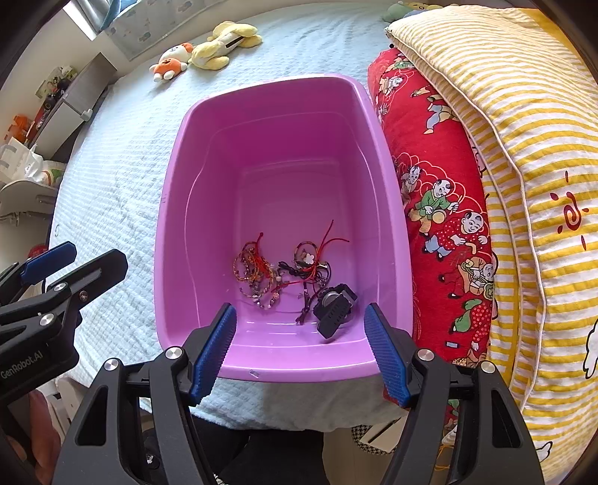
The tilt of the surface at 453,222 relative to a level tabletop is 50°.
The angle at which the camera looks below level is 74°.
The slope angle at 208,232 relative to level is 87°.
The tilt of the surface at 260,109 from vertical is 7°.
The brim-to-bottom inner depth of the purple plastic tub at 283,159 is 17.8 cm.
